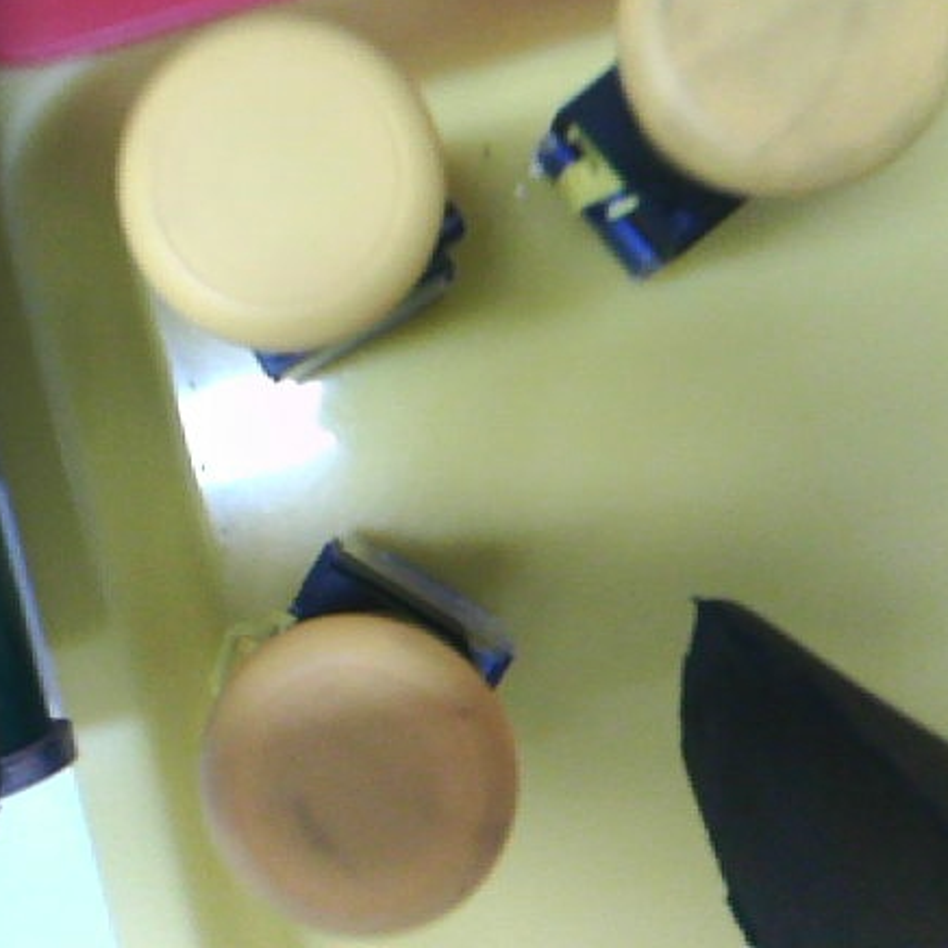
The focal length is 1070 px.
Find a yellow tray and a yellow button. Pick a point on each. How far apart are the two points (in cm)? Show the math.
Yellow tray: pixel (786, 427), depth ~ 19.7 cm
Yellow button: pixel (279, 170), depth ~ 12.5 cm
Gap in the image plane ~ 9.4 cm
Depth gap = 19.7 - 12.5 = 7.2 cm
Total distance = sqrt(gap in the image plane**2 + depth gap**2) = sqrt(9.4**2 + 7.2**2) = 11.8 cm
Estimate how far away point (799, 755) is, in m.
0.090
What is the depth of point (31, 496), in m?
0.176
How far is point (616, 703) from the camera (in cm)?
19.9
